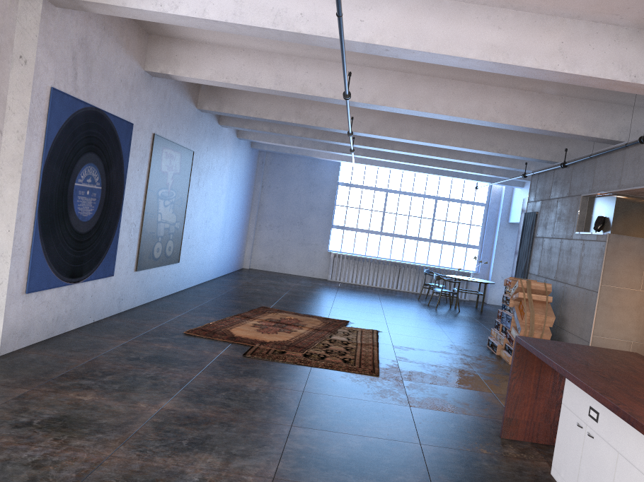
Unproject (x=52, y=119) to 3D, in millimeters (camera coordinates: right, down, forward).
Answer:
(-2751, -1241, 6648)

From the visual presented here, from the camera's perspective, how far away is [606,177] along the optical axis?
8523mm

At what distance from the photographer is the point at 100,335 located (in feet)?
25.4

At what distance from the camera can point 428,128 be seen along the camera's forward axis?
11539 millimetres

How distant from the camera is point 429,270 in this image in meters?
17.3

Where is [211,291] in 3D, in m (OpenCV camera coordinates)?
(-2.25, 1.03, 12.93)

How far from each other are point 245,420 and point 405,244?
14232 millimetres

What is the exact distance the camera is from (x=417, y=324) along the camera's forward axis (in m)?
12.2

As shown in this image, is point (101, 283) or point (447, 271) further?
point (447, 271)

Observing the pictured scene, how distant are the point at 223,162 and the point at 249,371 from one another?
8.36 metres

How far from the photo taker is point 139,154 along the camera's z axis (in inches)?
364

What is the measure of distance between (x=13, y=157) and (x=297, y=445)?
12.8ft

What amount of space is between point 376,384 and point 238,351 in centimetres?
184

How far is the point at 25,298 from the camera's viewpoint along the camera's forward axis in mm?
6621

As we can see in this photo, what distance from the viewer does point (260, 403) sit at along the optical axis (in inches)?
228

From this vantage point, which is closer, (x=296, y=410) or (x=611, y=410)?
(x=611, y=410)

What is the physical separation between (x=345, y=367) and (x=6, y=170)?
13.9 ft

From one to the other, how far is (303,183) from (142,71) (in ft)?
34.1

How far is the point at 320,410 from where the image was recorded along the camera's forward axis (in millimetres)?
5815

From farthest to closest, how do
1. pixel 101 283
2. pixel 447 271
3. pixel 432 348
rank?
1. pixel 447 271
2. pixel 432 348
3. pixel 101 283

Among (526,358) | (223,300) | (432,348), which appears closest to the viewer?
(526,358)

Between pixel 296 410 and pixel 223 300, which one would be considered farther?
pixel 223 300

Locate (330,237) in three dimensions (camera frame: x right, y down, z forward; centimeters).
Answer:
(25, -12, 1912)
